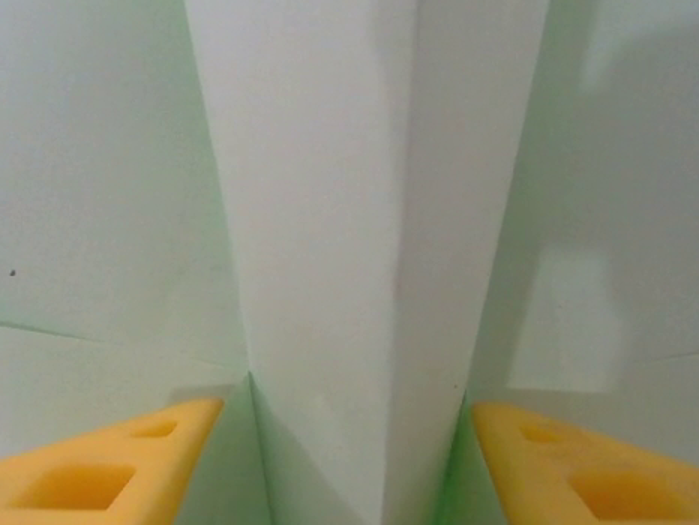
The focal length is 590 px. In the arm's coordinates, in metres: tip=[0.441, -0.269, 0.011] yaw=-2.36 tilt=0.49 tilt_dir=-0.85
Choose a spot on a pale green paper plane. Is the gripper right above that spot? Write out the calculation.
Pale green paper plane: pixel (315, 192)
Spot straight below the gripper: (349, 432)
Error right in the picture ≈ -0.005 m
Error up in the picture ≈ 0.037 m
Picture right, in the arm's axes = (cos(yaw), sin(yaw)) = (cos(-2.36), sin(-2.36)) = (-0.710, -0.704)
Picture up, in the arm's axes = (-sin(yaw), cos(yaw)) = (0.704, -0.710)
Move = error right × picture right + error up × picture up = -0.005 × (-0.710, -0.704) + 0.037 × (0.704, -0.710) = (0.030, -0.023) m
Target = tip + move = (0.441, -0.269) + (0.030, -0.023) = (0.471, -0.292) m
Length of the move = √(0.030² + (-0.023)²) = 0.038 m
Lined up (within 0.02 m)? 0.038 ≥ 0.02, so no
